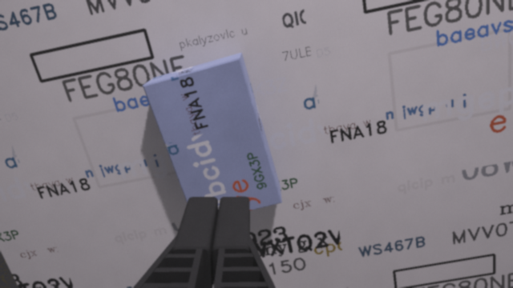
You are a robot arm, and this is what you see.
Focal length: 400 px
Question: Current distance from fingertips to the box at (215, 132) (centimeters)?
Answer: Approximately 10.0 centimeters

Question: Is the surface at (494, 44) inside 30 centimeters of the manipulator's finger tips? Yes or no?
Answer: Yes

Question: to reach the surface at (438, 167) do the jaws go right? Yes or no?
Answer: Yes

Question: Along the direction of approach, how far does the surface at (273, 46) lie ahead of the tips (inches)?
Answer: Approximately 4.9 inches

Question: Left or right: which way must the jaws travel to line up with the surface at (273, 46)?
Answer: Right

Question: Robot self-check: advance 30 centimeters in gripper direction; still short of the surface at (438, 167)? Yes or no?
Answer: No

